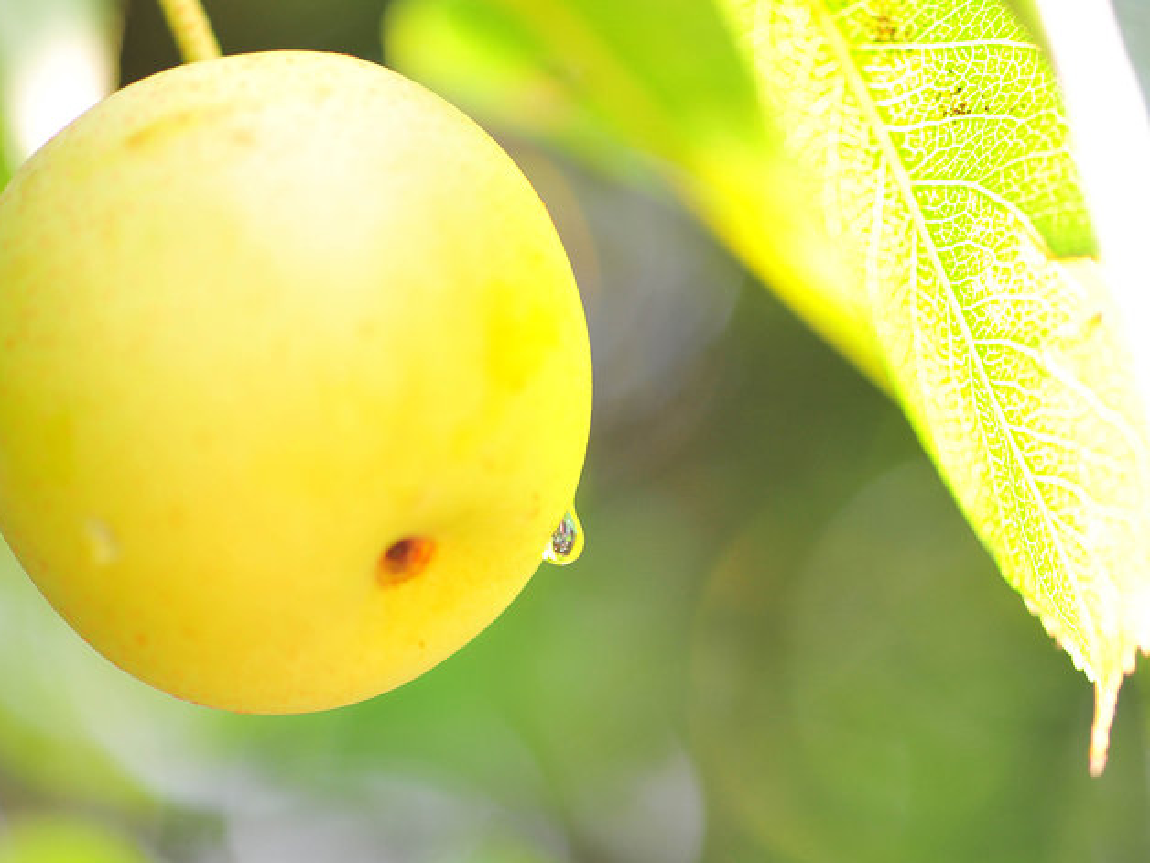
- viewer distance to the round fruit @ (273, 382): 93 millimeters
